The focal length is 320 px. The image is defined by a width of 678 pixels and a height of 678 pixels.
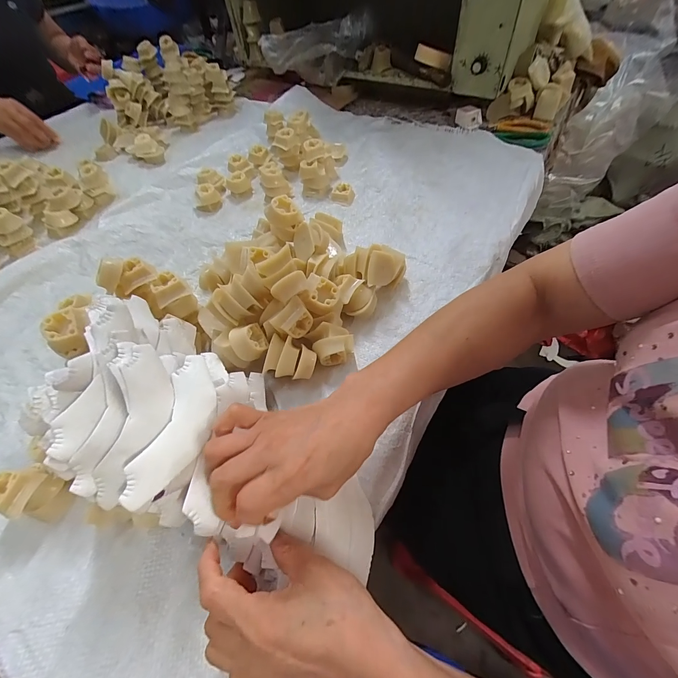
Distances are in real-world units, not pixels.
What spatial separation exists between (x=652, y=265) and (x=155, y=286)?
435 mm

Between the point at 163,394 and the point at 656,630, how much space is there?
1.100ft

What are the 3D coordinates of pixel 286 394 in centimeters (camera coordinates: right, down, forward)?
(-5.8, 6.1, 34.9)

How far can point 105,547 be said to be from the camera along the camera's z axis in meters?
0.276

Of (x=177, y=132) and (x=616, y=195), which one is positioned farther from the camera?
(x=616, y=195)

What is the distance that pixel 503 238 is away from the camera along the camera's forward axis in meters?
0.467

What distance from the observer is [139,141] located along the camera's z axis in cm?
65.5

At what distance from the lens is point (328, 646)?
0.602 feet

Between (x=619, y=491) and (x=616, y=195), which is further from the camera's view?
(x=616, y=195)

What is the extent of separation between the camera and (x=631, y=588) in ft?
0.586

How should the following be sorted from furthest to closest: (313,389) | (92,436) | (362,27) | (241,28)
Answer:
(241,28) > (362,27) > (313,389) > (92,436)

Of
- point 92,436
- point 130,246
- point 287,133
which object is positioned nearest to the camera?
point 92,436

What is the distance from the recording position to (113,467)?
22.0 centimetres

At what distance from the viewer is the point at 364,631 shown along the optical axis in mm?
190

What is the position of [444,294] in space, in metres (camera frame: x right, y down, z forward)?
(0.137, -0.058, 0.413)

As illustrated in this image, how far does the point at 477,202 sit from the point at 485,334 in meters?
0.358

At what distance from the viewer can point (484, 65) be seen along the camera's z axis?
0.614 m

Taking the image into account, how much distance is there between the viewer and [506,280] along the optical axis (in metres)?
0.273

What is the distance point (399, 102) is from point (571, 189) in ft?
2.204

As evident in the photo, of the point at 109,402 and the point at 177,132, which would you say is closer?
the point at 109,402

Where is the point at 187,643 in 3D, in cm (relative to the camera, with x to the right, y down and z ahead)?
(-11.6, 23.3, 24.2)

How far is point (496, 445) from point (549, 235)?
0.988 meters

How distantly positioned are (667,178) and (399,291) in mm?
1365
